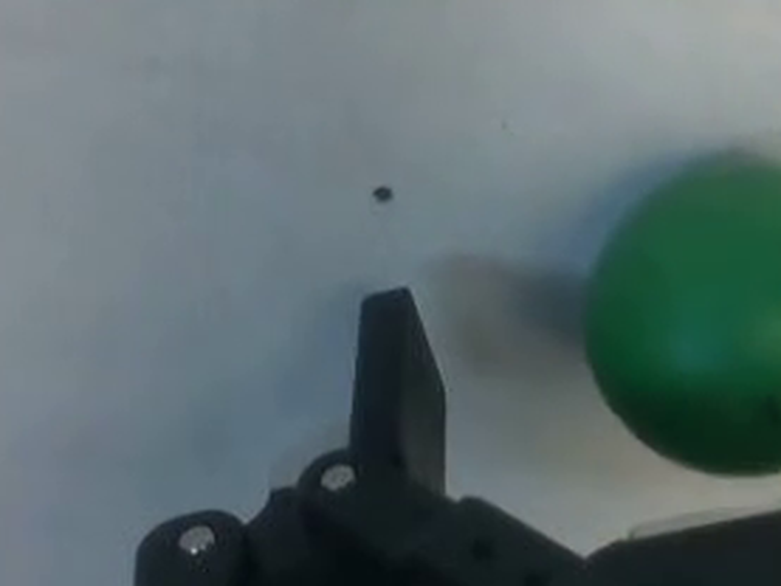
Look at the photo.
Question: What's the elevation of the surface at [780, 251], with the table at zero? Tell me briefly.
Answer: Relative to the table, the height of the surface at [780, 251] is 1.2 inches.

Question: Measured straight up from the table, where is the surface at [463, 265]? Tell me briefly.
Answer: Relative to the table, the height of the surface at [463, 265] is 0.0 inches.

